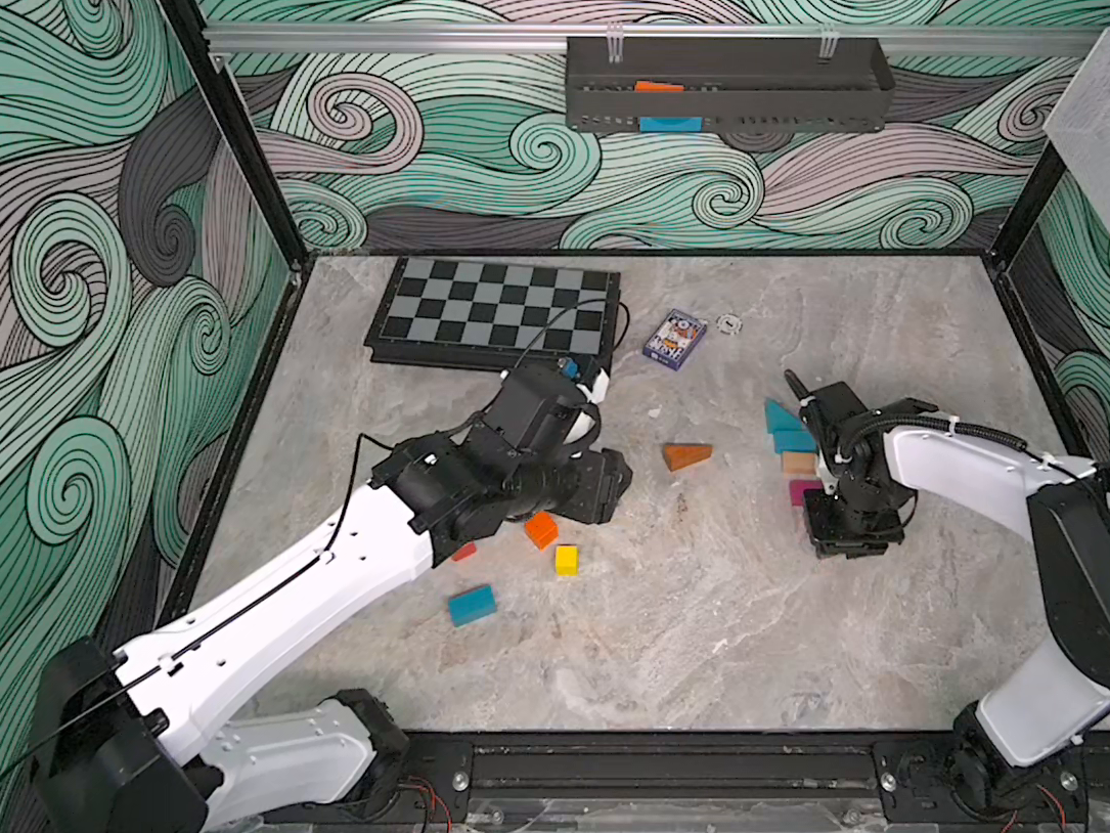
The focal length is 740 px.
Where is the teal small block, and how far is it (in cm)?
(477, 603), 87.1 cm
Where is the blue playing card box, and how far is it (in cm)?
(676, 340), 109.7 cm
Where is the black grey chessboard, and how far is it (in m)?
(438, 312), 1.107 m
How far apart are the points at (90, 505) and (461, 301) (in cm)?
51.5
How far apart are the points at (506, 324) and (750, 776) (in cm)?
63.8
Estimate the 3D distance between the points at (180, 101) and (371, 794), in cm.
83.7
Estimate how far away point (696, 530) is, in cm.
92.6
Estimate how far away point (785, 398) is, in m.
1.05
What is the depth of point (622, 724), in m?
0.79
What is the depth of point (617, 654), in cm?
83.4
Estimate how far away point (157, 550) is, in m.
0.91
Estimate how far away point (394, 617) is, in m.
0.86
